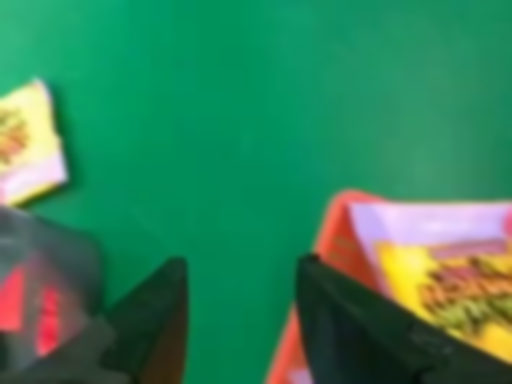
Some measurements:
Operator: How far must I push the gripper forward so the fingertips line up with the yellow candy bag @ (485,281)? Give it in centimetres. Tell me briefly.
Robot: Something like 5.4 cm.
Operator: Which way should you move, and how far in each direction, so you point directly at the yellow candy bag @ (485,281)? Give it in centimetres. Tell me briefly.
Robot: About 9.5 cm to the right and 3.3 cm down.
